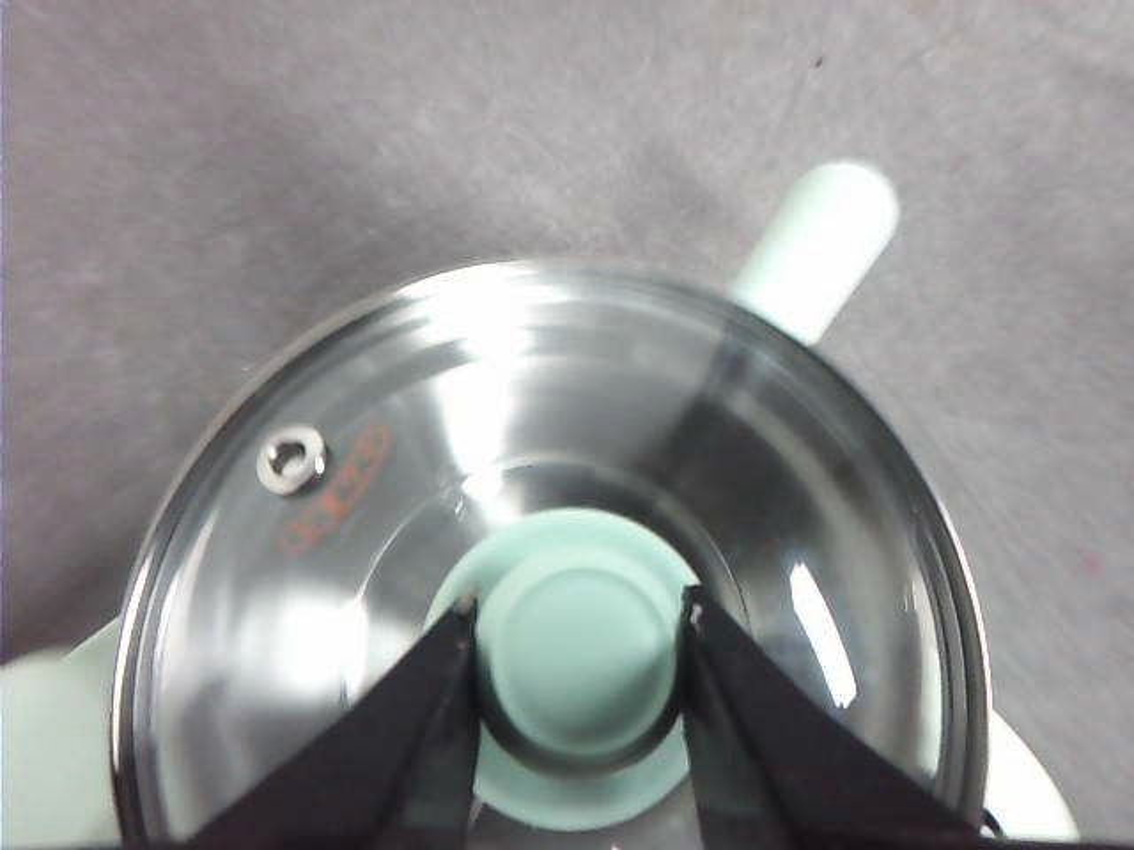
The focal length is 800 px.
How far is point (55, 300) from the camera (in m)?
0.333
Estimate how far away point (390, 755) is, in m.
0.080
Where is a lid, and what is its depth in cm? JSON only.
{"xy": [486, 397], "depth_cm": 17.1}
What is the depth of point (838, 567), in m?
0.168
